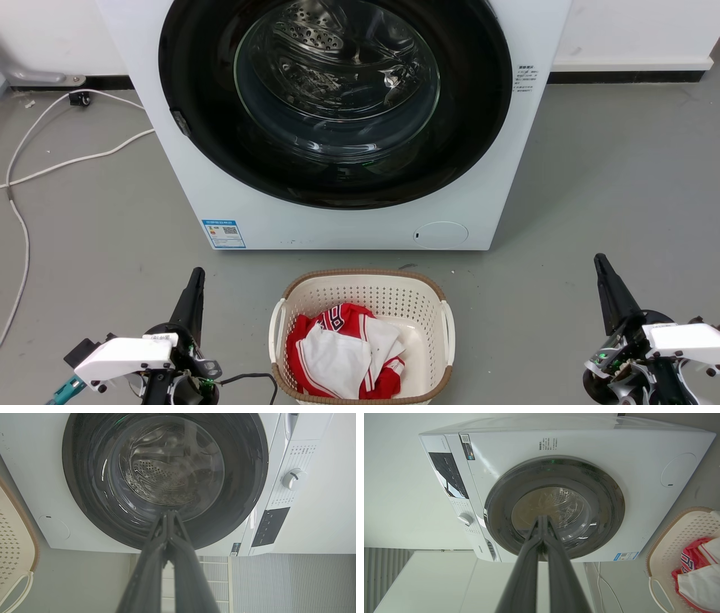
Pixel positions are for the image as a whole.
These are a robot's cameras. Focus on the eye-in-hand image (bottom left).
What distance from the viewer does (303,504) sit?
54.9 cm

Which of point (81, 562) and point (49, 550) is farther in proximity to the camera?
point (81, 562)

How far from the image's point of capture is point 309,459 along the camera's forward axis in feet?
1.41

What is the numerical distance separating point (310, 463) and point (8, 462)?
32.06 inches

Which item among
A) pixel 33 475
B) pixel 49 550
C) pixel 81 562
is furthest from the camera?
pixel 81 562

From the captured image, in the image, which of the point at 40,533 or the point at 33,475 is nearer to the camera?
the point at 33,475

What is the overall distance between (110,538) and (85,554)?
0.47m

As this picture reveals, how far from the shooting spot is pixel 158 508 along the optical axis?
558 millimetres

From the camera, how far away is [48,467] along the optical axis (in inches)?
17.00

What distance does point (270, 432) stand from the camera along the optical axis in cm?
38.1

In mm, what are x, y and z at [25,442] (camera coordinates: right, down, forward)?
(-390, -178, 394)

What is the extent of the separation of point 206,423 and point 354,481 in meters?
0.51

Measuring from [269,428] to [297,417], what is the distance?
0.204 feet

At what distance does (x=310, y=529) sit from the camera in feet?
2.04

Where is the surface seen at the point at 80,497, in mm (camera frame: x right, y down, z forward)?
(-265, -40, 443)

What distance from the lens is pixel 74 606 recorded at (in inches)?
32.99

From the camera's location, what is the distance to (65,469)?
0.40 m
